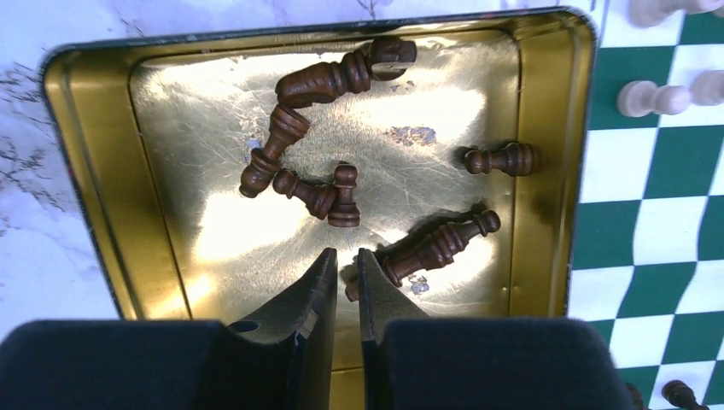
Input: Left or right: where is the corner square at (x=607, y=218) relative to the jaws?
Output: right
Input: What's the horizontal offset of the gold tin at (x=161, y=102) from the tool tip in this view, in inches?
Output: left: 3.1 inches
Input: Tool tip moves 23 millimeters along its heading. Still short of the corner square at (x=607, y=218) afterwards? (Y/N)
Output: Y
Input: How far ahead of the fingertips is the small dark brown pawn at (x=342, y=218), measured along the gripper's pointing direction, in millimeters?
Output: 23 millimeters
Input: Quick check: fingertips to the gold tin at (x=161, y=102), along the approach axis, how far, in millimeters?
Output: 56 millimeters
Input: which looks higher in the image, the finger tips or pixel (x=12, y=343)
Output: the finger tips
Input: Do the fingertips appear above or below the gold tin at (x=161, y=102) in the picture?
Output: below
